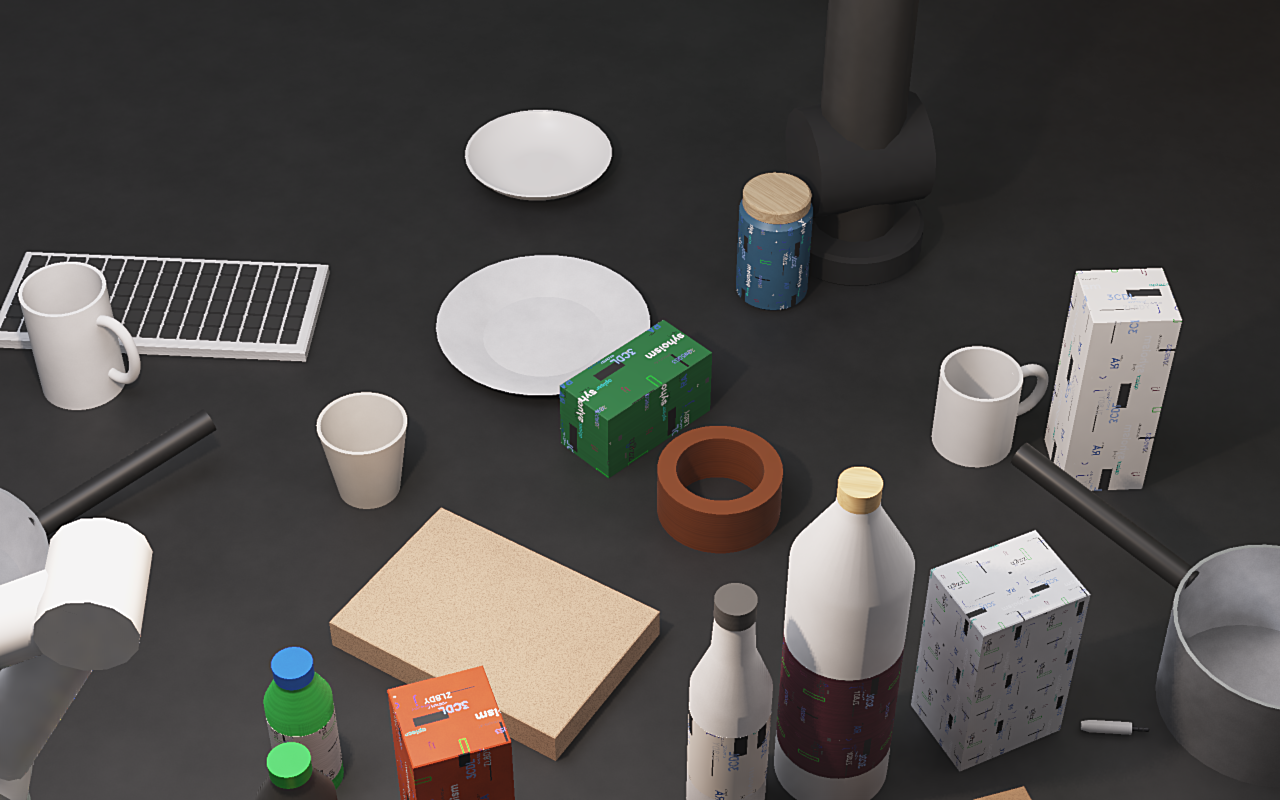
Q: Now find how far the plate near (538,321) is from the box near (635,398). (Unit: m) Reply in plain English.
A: 0.21 metres
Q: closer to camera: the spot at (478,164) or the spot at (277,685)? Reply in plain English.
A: The spot at (277,685), by the look of it.
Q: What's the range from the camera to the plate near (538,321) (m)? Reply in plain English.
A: That's 2.01 metres.
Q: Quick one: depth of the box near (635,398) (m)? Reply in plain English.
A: Somewhere near 1.83 metres.
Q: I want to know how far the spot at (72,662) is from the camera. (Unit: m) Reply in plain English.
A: Looks like 1.31 metres.
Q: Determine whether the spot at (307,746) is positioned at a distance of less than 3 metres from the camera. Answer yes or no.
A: Yes.
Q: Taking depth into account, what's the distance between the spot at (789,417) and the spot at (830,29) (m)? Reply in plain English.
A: roughly 0.36 metres
